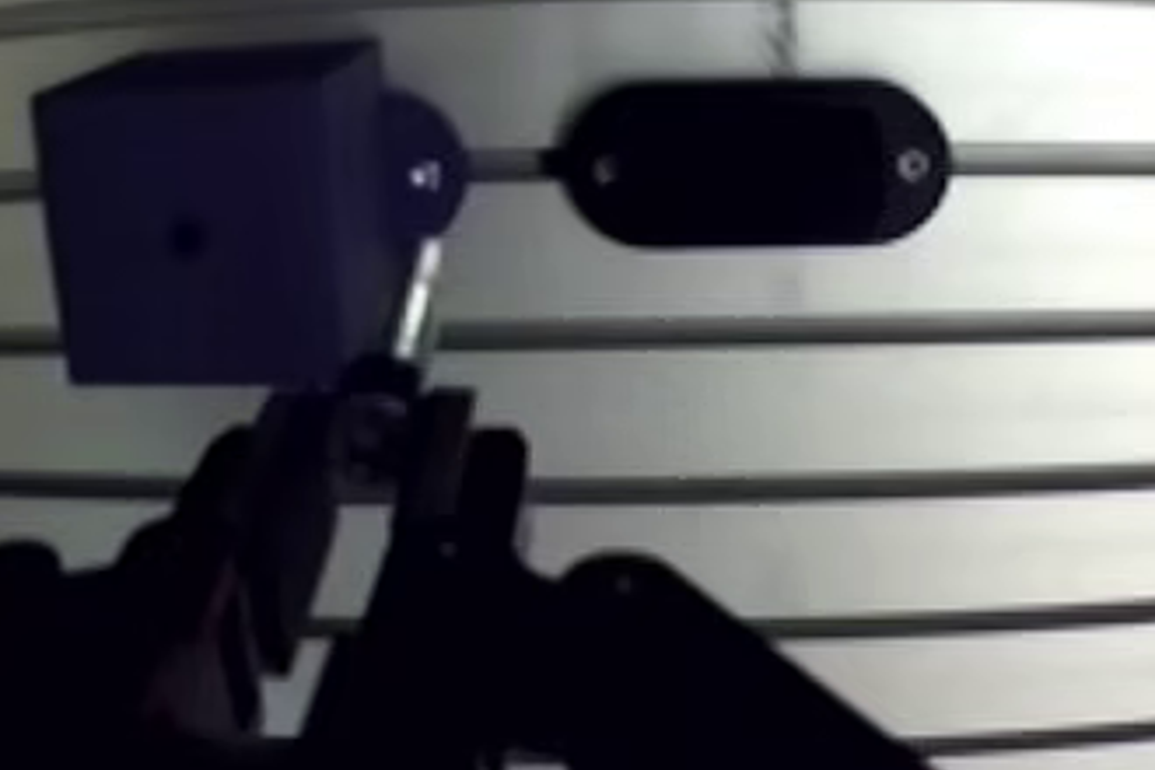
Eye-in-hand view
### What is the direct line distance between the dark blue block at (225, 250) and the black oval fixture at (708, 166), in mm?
128 millimetres

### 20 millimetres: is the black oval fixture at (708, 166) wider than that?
yes

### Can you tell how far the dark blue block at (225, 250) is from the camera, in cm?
30.7 centimetres

